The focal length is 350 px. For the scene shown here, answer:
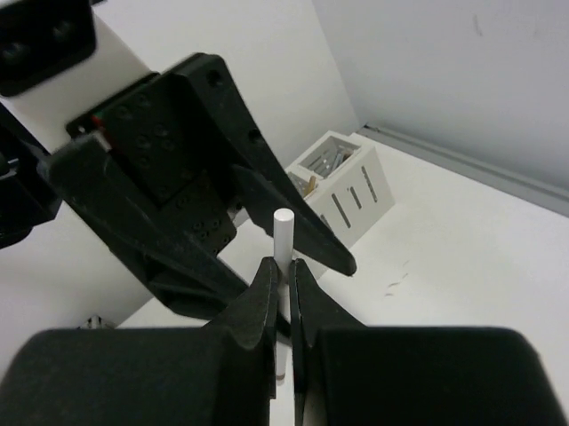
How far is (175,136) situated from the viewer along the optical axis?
16.8cm

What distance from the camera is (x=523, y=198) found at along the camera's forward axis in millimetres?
500

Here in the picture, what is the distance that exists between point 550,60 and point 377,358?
520 mm

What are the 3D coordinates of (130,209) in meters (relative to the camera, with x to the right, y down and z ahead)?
(-0.065, -0.003, 0.140)

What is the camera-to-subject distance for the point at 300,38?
2.431 ft

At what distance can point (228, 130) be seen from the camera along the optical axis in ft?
0.534

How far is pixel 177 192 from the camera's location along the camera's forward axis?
0.580 feet

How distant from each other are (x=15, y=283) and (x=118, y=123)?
72.3cm

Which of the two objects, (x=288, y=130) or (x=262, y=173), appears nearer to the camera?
(x=262, y=173)

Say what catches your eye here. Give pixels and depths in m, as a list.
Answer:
- white slatted box (347,186): 0.514 m
- thin white makeup stick (284,232): 0.131 m

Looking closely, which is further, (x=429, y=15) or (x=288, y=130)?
(x=288, y=130)

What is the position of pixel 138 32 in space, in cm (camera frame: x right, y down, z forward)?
(-26.5, -32.1, 59.9)

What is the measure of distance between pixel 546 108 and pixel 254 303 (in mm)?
520

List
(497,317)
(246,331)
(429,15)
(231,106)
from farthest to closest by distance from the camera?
(429,15) > (497,317) > (231,106) > (246,331)

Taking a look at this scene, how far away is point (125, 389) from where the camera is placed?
3.1 cm

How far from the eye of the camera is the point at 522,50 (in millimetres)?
430

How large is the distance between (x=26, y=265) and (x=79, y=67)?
693 mm

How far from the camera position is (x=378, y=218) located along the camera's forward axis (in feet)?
1.908
